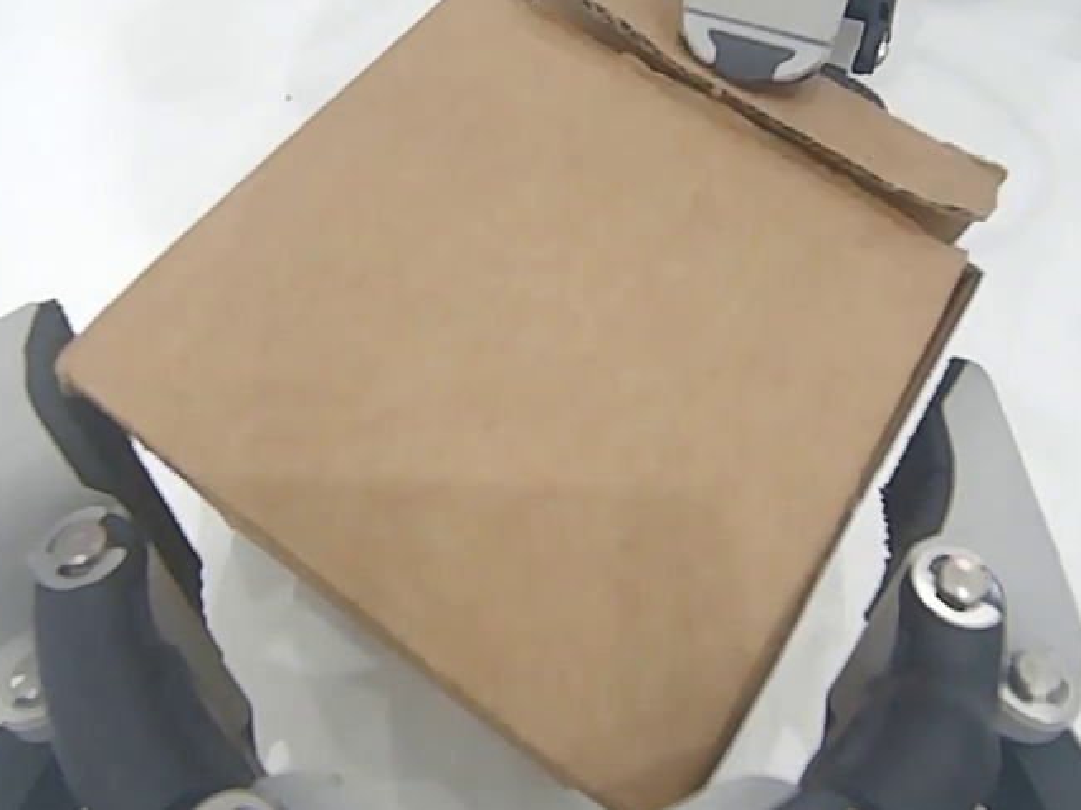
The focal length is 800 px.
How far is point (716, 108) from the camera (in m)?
0.113
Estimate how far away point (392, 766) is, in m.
0.142
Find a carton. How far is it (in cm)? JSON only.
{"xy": [521, 371], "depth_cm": 9.3}
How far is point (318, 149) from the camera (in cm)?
10.6
